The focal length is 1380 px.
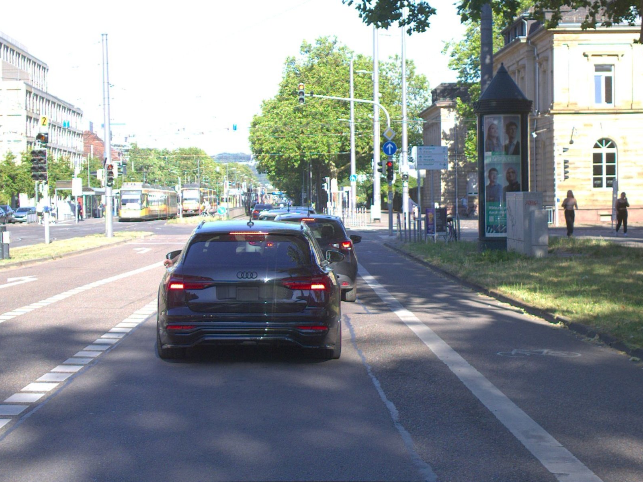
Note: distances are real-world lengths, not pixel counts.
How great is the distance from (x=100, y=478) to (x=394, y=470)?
1.76 m

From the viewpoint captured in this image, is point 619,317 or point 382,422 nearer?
point 382,422

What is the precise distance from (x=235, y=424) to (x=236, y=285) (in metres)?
3.52

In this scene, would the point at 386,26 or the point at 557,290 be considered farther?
the point at 386,26

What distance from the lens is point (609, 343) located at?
15920 mm

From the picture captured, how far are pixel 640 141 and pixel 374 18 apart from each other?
43.2 metres

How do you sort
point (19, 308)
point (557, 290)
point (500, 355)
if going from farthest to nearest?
point (557, 290) > point (19, 308) > point (500, 355)

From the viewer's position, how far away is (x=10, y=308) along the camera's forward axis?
20.3 metres

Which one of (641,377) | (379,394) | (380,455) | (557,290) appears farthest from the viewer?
(557,290)

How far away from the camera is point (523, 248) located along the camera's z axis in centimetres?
3555

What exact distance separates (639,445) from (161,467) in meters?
3.21

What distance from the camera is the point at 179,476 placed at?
791 cm

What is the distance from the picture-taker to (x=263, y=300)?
43.4 ft

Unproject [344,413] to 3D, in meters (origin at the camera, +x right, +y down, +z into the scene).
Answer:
(0.18, 1.31, 10.55)

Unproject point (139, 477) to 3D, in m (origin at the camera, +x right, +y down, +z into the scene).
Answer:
(-1.06, 1.37, 8.01)

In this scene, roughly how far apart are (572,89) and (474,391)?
204 feet

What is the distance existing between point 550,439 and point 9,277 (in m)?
20.8

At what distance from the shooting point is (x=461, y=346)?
15739 mm

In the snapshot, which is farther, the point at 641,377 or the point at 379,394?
the point at 641,377

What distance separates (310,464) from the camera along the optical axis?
27.7ft

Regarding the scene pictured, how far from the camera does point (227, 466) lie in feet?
27.3

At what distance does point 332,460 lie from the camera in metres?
8.55

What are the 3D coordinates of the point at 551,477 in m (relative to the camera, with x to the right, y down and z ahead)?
(1.33, 1.36, 7.97)
